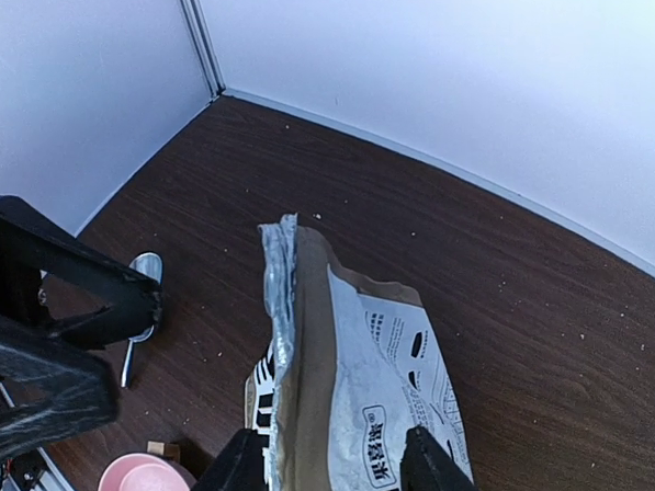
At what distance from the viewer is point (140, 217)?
0.577m

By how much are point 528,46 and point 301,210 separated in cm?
39.5

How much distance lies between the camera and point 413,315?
24.9 centimetres

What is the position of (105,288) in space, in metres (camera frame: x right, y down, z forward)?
(-0.069, 0.013, 0.101)

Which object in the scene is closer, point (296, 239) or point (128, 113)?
point (296, 239)

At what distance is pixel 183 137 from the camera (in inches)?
26.62

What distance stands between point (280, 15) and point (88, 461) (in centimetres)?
74.0

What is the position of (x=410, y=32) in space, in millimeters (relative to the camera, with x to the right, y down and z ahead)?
(117, -298, 454)

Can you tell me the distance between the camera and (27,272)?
0.353ft

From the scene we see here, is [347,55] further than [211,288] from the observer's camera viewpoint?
Yes

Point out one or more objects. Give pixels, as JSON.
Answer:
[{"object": "bag", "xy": [352, 360]}]

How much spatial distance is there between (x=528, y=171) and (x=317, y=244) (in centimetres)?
47.1

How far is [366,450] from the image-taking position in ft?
0.513

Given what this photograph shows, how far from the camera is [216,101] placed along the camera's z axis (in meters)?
0.730

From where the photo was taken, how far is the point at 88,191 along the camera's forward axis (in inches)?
23.65

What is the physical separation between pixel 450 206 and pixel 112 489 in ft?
1.964

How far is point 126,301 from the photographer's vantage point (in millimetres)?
104

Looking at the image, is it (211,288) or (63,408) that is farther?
(211,288)
